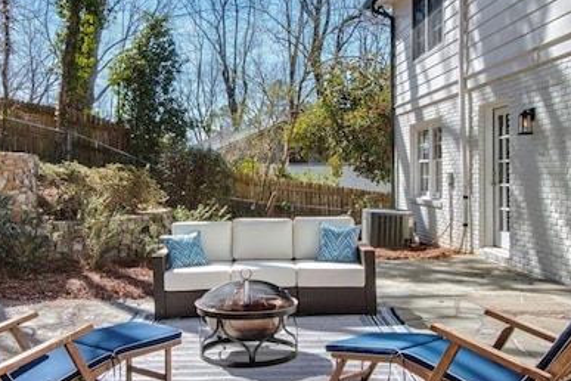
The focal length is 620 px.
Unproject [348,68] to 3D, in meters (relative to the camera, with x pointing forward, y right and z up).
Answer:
(15.43, 1.53, 2.98)

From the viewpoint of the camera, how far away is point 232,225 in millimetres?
6629

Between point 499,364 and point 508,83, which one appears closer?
point 499,364

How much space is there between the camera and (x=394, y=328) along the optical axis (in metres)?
5.39

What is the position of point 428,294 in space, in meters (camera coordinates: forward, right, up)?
(6.87, 1.55, -1.14)

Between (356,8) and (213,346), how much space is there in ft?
50.2

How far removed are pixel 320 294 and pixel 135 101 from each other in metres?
9.05

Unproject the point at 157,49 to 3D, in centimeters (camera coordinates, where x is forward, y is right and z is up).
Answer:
(1388, -290, 317)

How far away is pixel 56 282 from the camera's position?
704 cm

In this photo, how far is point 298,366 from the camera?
4402mm

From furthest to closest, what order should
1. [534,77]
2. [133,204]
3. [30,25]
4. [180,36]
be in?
[180,36]
[30,25]
[133,204]
[534,77]

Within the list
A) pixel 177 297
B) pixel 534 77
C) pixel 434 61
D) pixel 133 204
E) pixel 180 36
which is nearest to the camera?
pixel 177 297

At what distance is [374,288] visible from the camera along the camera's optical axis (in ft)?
19.6

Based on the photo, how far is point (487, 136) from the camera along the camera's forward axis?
30.9ft

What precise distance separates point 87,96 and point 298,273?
35.8 ft

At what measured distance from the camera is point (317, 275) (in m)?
5.93

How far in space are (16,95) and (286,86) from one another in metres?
8.26

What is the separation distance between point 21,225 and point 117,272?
1316mm

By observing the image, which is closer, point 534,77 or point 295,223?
point 295,223

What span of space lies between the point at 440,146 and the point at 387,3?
4060 millimetres

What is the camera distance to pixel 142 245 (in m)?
8.42

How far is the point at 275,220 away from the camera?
6.70m

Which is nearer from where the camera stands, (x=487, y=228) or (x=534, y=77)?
(x=534, y=77)
